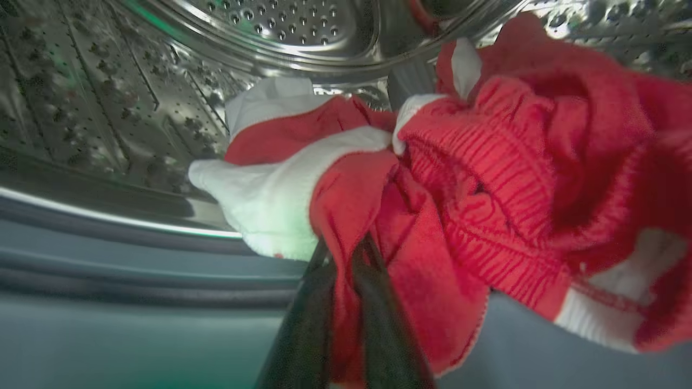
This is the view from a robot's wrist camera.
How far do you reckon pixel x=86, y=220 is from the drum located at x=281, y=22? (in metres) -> Looks like 0.298 m.
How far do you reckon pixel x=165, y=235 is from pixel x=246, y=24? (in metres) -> Looks like 0.293 m.
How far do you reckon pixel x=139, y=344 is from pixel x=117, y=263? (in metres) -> Looks like 0.039 m.
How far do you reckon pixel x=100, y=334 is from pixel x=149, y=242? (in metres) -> Looks like 0.044 m.
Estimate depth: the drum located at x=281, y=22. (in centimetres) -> 30.3 cm.
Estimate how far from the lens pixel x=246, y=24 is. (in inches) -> I'd say 11.9 in.
